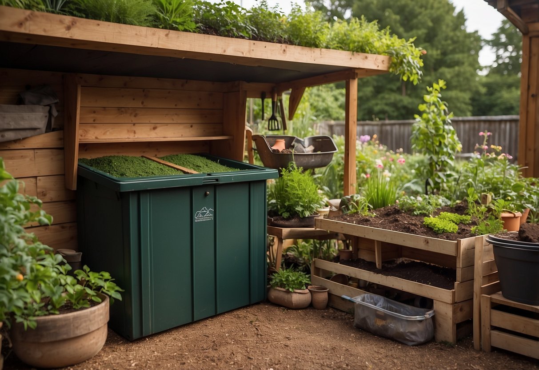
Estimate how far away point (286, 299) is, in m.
4.086
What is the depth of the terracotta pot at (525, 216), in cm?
442.6
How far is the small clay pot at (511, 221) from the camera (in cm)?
399.8
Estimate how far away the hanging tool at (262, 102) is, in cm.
510.9
